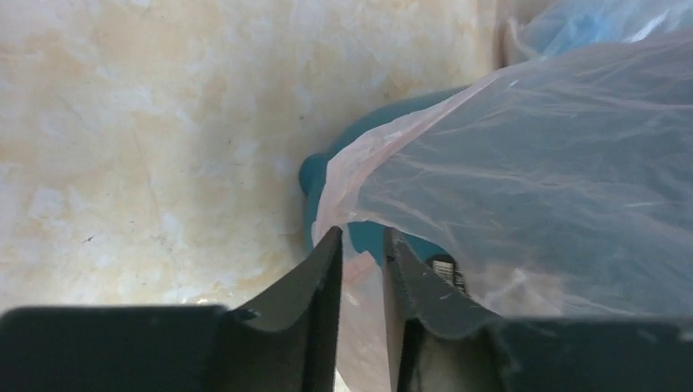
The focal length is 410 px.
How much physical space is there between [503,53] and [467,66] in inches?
3.35

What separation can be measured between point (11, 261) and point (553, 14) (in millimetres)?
516

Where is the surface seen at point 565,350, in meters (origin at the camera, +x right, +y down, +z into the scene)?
(0.017, 0.012, 0.031)

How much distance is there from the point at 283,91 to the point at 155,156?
4.12 inches

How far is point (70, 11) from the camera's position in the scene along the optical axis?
0.725ft

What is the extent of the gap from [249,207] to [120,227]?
0.083 meters

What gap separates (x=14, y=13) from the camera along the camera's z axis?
0.678 ft

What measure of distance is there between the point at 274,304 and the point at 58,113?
0.680 ft

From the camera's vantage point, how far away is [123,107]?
241 mm

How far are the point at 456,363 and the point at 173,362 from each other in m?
0.029

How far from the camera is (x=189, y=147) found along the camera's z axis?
10.51 inches

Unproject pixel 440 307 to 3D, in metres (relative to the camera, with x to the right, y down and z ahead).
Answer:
(0.018, 0.021, 0.078)

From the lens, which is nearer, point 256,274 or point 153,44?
point 153,44

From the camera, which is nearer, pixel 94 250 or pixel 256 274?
pixel 94 250

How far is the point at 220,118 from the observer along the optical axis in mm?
279

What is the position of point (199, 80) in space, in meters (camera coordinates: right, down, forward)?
(-0.096, -0.076, 0.268)

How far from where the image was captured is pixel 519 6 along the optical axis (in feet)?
1.783

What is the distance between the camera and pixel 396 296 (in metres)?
0.090

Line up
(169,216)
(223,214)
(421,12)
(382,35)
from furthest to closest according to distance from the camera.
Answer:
(421,12)
(382,35)
(223,214)
(169,216)

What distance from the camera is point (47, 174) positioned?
0.219m

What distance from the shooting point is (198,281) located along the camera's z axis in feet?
0.904

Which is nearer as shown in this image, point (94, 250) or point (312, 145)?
point (94, 250)

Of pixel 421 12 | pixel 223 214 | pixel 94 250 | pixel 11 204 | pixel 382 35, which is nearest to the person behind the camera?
pixel 11 204
